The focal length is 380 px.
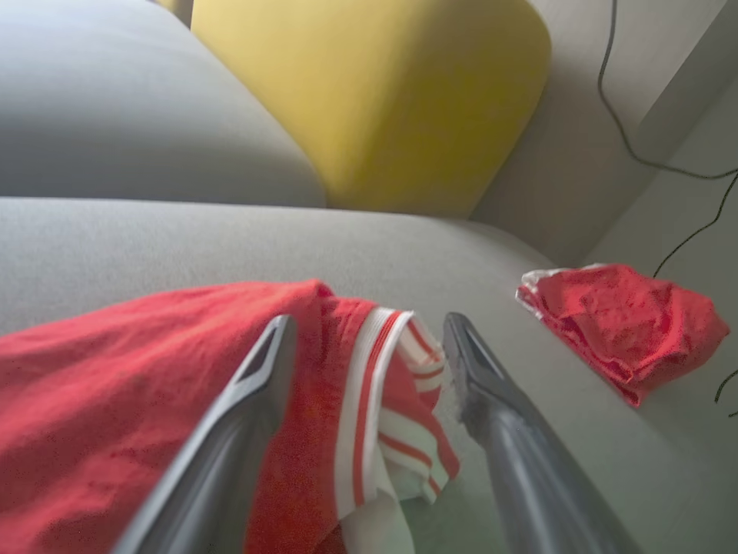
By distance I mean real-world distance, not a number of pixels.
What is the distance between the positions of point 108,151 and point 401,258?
0.352 meters

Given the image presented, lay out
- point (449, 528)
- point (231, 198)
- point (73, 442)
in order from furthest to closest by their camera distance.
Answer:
1. point (231, 198)
2. point (449, 528)
3. point (73, 442)

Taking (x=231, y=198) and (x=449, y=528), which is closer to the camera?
(x=449, y=528)

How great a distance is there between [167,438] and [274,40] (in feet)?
2.892

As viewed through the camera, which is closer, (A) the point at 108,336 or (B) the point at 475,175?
(A) the point at 108,336

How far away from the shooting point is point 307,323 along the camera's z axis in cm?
13.7

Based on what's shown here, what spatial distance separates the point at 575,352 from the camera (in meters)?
0.377

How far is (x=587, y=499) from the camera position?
5.5cm

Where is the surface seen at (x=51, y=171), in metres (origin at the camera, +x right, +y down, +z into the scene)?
(-0.334, -0.111, 0.387)

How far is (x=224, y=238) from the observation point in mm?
301

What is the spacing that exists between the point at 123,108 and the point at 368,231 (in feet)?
1.140

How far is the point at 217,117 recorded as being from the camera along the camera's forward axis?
567mm

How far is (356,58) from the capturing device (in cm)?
60.3

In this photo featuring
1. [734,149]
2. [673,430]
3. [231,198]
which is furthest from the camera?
[734,149]

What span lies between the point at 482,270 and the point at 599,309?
0.132 meters

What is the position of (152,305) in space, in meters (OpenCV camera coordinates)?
(-0.087, 0.011, 0.149)

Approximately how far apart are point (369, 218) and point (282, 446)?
34.9 cm

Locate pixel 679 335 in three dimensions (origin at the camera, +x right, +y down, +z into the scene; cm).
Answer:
(31.5, 5.9, 37.1)

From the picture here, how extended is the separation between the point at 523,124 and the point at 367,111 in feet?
0.980

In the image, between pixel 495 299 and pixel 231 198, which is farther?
pixel 231 198

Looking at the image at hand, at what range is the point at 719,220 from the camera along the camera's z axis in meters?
0.637

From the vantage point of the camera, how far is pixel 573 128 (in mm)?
652

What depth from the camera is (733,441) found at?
0.393 meters
